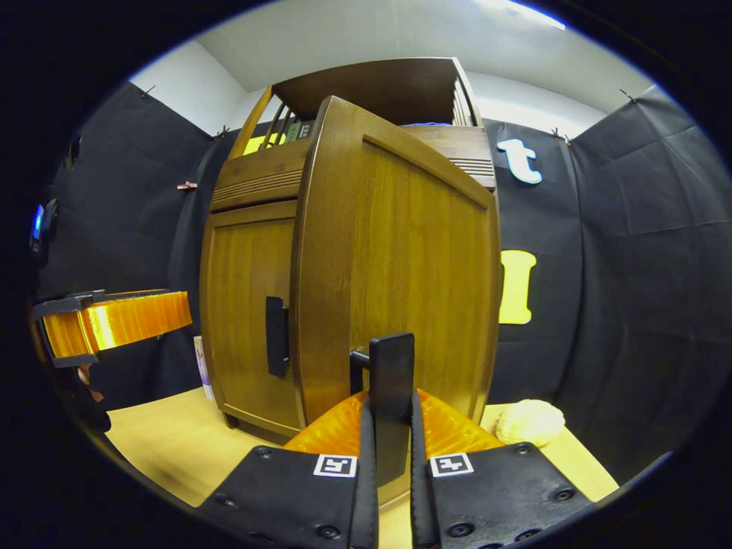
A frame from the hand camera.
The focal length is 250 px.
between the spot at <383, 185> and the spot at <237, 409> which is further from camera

spot at <237, 409>

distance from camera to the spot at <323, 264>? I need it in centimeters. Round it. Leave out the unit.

13

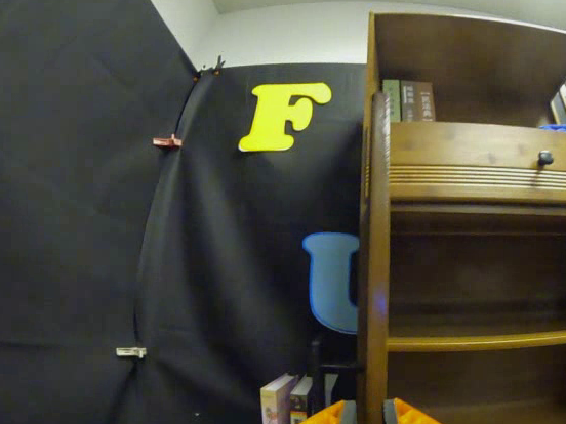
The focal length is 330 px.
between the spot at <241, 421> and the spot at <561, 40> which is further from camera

spot at <241, 421>

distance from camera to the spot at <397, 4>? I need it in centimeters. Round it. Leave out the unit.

170

